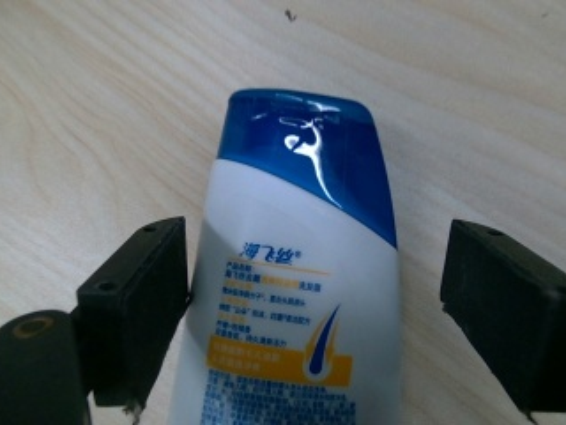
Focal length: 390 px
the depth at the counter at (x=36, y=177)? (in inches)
5.3 inches

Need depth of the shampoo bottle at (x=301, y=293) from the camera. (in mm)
92 millimeters

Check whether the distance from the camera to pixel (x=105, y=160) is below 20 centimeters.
yes

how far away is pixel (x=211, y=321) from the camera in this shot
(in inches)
3.7 inches

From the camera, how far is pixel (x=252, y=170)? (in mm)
96 millimeters

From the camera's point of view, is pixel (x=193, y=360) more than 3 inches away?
yes

